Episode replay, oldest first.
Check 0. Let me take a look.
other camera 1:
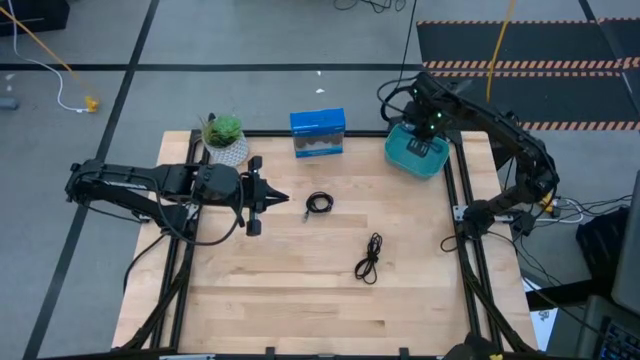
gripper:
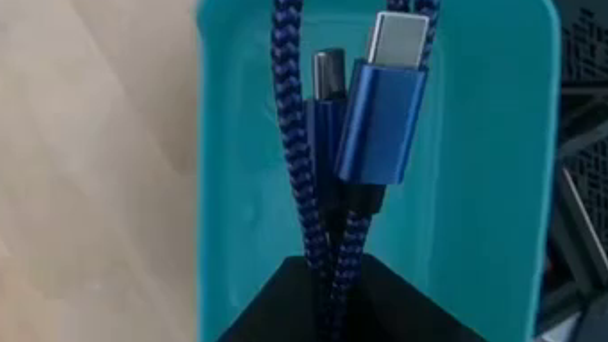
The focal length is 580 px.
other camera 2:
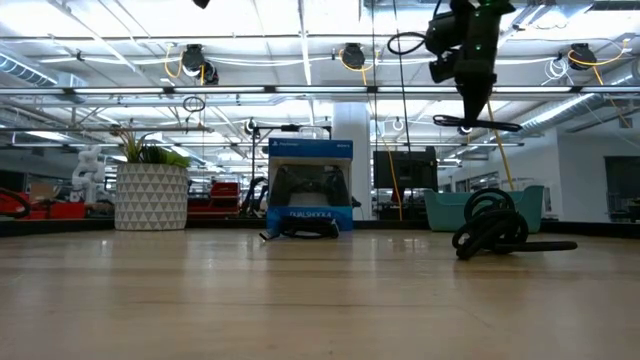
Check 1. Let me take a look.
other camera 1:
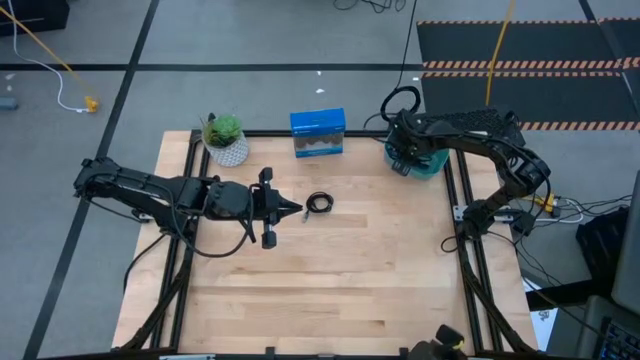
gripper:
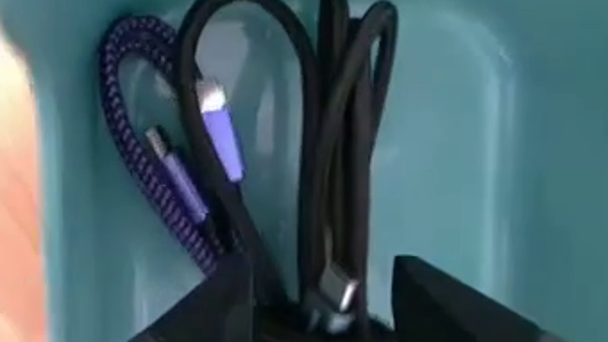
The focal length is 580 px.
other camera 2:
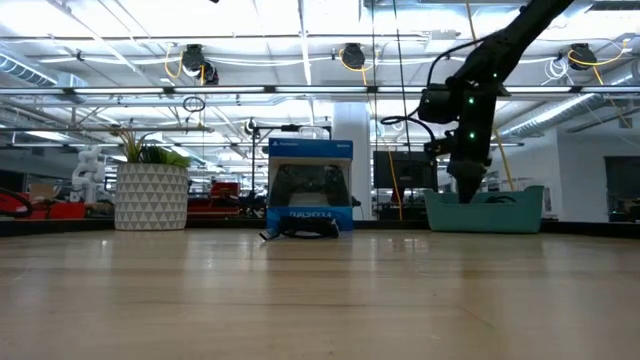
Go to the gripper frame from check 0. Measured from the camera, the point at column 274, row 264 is 308 mm away.
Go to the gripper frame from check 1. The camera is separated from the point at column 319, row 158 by 119 mm.
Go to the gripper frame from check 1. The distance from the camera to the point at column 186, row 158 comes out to 137 mm.
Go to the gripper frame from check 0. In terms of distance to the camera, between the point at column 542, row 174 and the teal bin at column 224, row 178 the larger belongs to the teal bin at column 224, row 178.
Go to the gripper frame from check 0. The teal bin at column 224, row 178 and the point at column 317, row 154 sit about 203 mm from each other.
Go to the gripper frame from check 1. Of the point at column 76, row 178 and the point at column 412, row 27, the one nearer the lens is the point at column 76, row 178.
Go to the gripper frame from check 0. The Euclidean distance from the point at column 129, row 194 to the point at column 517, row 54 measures 193 mm.
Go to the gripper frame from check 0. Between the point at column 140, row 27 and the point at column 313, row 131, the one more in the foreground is the point at column 313, row 131.
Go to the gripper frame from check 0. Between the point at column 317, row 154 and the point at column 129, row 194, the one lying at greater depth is the point at column 129, row 194.
